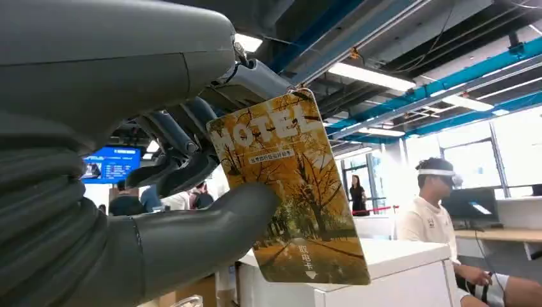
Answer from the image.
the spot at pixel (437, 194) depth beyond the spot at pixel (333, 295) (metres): 1.53
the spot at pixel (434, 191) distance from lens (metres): 1.80
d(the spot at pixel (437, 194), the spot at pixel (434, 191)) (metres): 0.03
